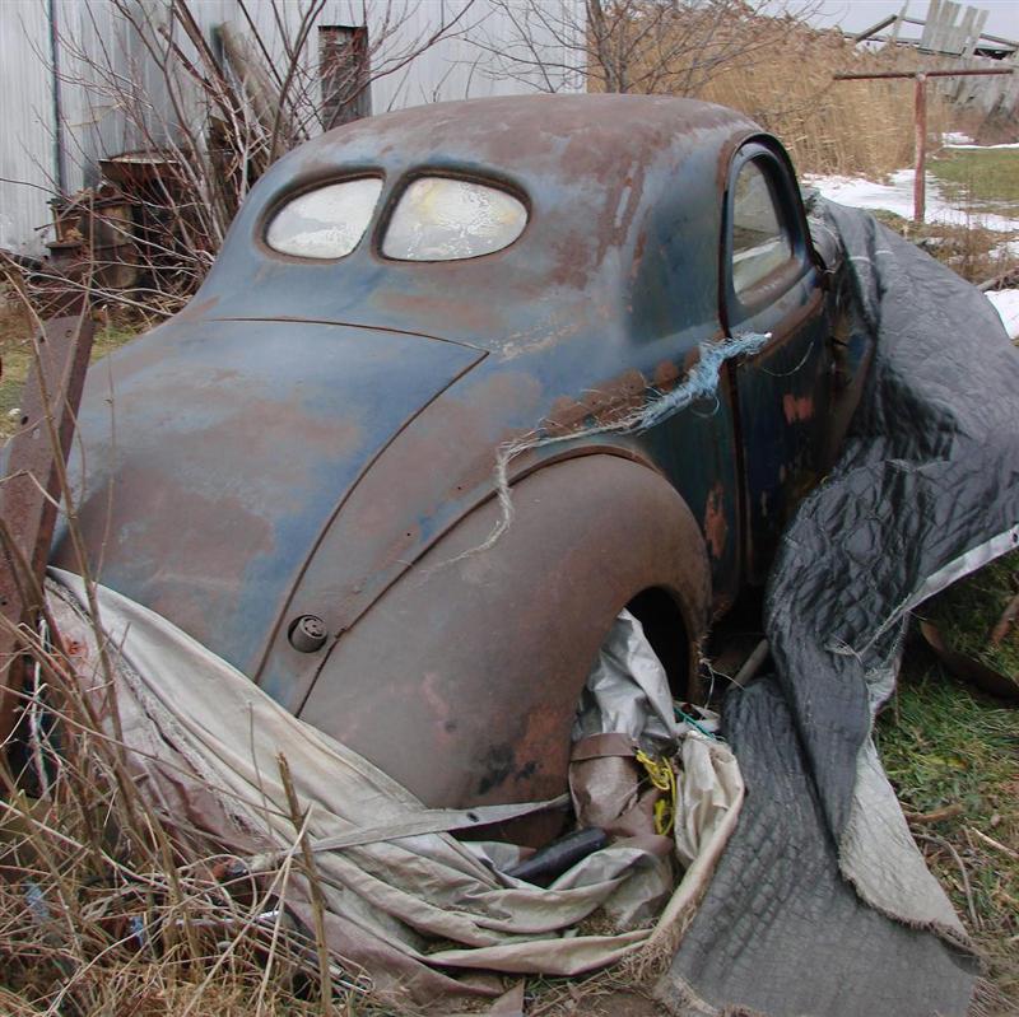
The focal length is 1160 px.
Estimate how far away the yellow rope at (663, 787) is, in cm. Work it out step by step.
Opposite edges: (643, 749), (666, 836)
Real size ≈ 20.6 cm
Size in the image = sqrt((666 - 643)^2 + (836 - 749)^2) = 90 px
Distance = focal length * real size / size in the image = 1160 * 20.6 / 90 = 265.5 cm
